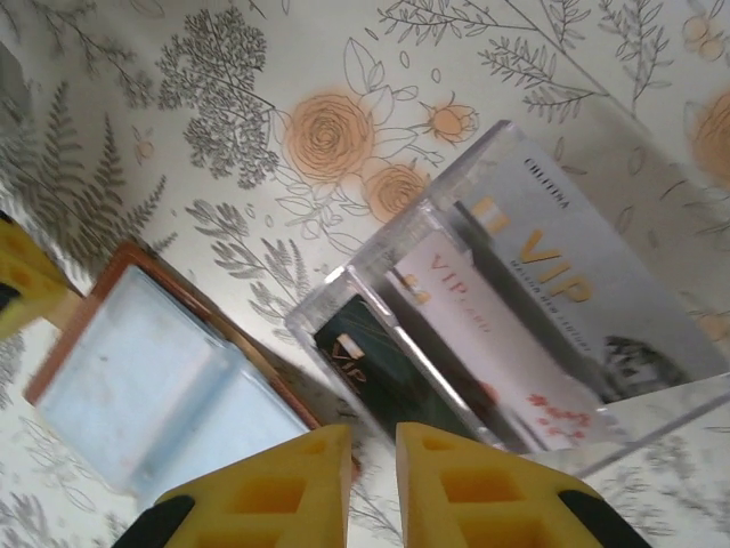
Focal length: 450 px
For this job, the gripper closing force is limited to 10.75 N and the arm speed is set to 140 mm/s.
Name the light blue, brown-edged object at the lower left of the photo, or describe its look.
A tray-like object with two pale blue sections
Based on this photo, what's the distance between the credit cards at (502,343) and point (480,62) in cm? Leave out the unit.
12.0
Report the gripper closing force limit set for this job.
The gripper closing force is limited to 10.75 N.
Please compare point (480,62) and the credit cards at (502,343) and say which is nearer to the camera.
credit cards at (502,343)
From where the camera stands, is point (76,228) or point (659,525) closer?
point (659,525)
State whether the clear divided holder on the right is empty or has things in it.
The clear holder has cards in it.
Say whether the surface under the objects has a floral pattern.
Yes, it does.
